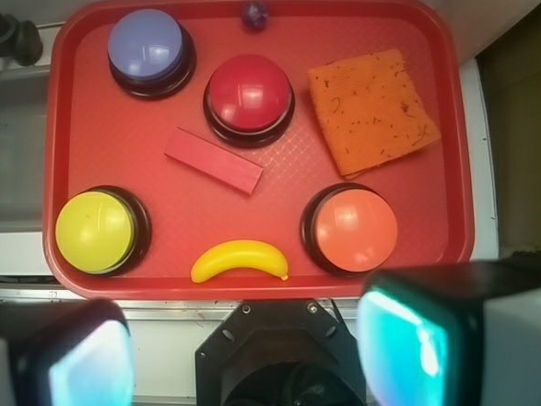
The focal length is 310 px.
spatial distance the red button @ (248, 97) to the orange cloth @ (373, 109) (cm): 12.1
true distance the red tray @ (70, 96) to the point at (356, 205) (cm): 30.3
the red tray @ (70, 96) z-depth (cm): 29.1
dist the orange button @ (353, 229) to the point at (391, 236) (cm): 3.5
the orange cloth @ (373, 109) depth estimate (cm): 29.6
